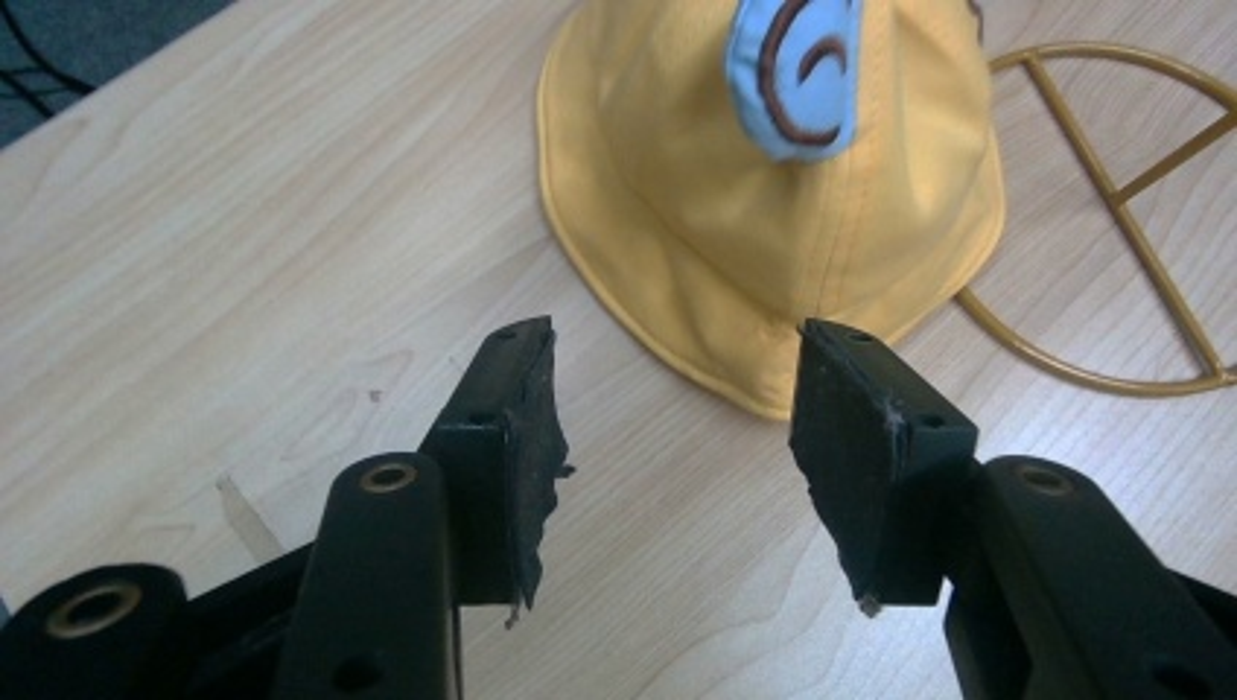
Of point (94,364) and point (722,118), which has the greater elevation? point (722,118)
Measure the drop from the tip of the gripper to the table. 125 mm
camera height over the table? 236 mm
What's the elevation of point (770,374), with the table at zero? 32 mm
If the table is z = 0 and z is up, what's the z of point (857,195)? 89 mm
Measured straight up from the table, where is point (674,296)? 21 mm
